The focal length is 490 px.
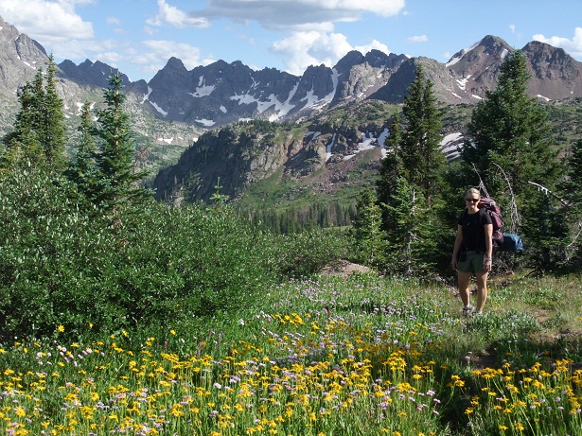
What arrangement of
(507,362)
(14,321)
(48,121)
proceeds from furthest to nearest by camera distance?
(48,121)
(14,321)
(507,362)

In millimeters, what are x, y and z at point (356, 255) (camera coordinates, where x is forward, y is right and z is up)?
(28344, 3774, -2188)

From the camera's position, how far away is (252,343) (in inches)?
355

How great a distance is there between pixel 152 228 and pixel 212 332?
4.55 metres

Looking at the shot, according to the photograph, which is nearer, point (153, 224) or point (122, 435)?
point (122, 435)

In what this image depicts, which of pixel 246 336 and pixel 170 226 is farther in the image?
pixel 170 226

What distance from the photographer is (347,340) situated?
834 cm

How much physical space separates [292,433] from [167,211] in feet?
36.4

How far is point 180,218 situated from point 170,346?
218 inches

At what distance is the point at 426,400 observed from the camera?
5961mm

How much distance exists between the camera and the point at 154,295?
10469mm

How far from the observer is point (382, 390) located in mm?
6312

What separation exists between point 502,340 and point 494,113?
1870 centimetres

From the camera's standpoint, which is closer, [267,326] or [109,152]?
[267,326]

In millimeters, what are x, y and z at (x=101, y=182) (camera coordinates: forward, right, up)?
(22562, -8708, 1654)

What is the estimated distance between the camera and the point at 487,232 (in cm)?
966

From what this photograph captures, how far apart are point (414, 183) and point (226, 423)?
107ft

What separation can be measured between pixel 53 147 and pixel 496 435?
4640 centimetres

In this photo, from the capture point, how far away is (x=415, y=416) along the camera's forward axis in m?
5.51

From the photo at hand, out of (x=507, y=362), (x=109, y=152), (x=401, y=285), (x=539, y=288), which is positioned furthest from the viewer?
(x=109, y=152)

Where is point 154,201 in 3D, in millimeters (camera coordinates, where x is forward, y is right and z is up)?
(21141, -5874, 693)

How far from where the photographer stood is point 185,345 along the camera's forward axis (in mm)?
9312

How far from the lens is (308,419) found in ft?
18.3
